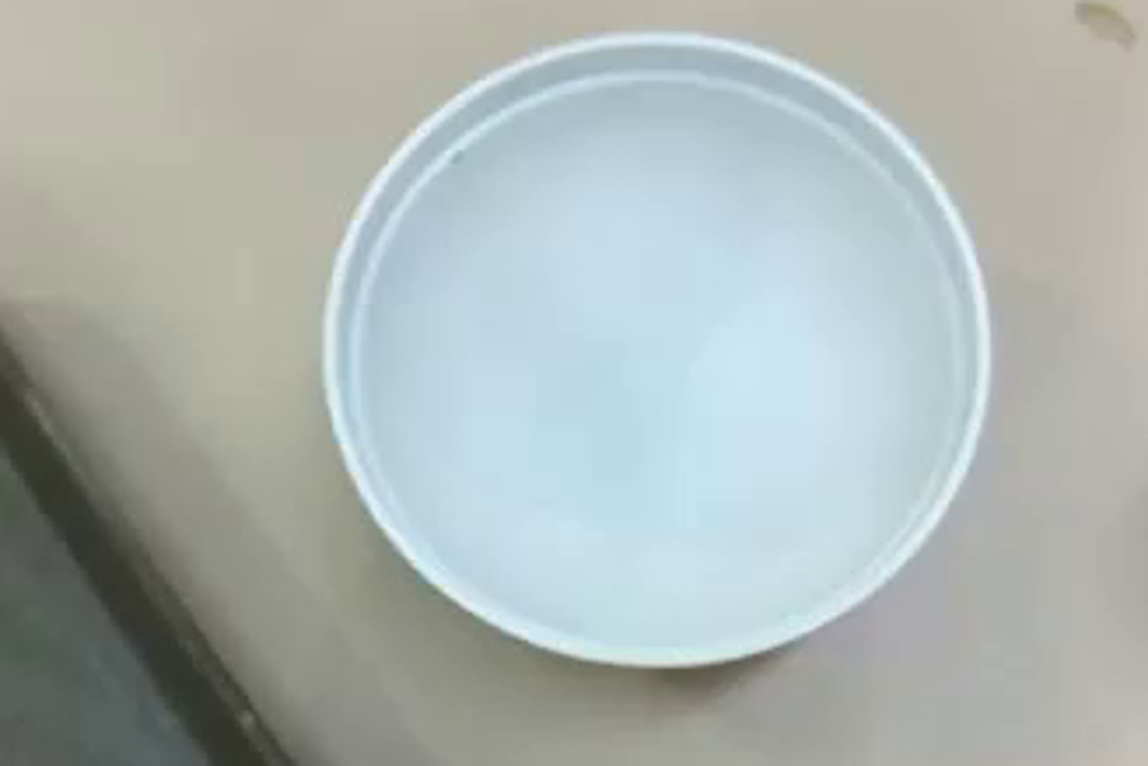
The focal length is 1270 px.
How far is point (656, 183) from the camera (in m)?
0.239
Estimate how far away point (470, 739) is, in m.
0.242
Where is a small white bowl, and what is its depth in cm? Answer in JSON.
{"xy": [663, 348], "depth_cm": 25.2}
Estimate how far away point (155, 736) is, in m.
0.250
